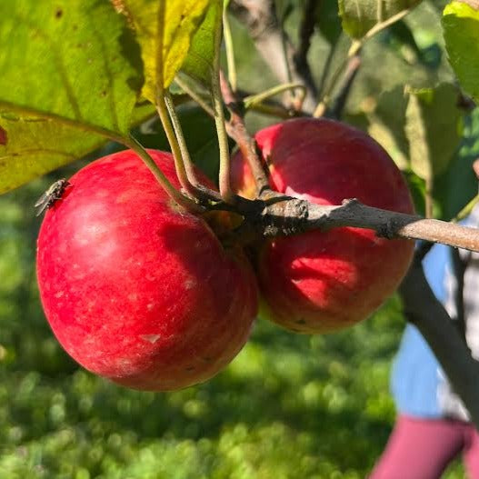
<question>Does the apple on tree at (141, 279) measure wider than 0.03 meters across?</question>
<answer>Yes</answer>
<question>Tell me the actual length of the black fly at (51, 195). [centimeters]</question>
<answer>close to 1.3 centimeters</answer>
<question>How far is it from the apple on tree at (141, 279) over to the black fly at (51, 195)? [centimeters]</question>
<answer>It comes to 4.1 centimeters.</answer>
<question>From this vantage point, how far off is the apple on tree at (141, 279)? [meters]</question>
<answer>Approximately 0.339 meters.</answer>
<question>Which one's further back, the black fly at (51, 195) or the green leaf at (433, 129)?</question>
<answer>The green leaf is more distant.</answer>
